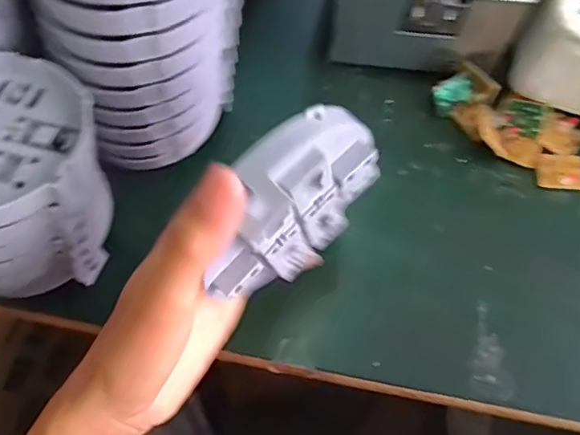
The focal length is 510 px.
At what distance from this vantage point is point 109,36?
247 millimetres

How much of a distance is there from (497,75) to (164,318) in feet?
0.99

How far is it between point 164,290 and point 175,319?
0.01 meters

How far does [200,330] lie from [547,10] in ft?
0.91

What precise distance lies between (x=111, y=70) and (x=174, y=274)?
133mm

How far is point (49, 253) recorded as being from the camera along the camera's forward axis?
26.4cm

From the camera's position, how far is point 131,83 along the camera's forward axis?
272 millimetres

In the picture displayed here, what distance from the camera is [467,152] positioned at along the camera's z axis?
0.37 m

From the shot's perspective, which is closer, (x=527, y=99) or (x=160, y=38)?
(x=160, y=38)

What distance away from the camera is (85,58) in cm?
25.9

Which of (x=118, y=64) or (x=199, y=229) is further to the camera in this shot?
(x=118, y=64)

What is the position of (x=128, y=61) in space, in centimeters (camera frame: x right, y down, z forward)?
(-8.4, -8.1, 26.0)

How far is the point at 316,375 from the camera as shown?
0.31m

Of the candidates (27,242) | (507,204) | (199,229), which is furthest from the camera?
(507,204)

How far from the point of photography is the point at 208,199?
0.602 ft

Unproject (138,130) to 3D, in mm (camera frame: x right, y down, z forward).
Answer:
(-92, -53, 306)

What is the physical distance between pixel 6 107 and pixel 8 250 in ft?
0.25

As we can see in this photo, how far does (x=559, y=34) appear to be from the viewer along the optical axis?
0.31 metres

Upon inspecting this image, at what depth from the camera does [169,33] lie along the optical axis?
25.4 centimetres

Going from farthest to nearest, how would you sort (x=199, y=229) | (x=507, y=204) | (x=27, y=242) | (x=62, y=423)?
(x=507, y=204), (x=27, y=242), (x=62, y=423), (x=199, y=229)

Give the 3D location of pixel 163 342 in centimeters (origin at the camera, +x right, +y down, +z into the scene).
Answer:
(-5.0, 4.9, 19.8)

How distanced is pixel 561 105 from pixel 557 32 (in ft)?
0.21

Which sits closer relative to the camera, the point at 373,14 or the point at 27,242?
the point at 27,242
